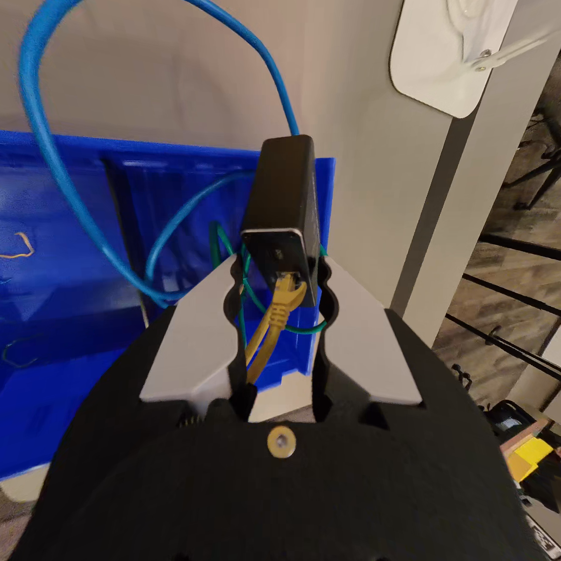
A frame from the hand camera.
The camera sees the blue bin at (93, 190) at a depth of 0.20 m.
The camera sees the black switch at (282, 188) at a depth of 0.11 m.
The camera sees point (543, 539) at a depth of 2.12 m.
The camera sees point (58, 319) at a depth of 0.23 m.
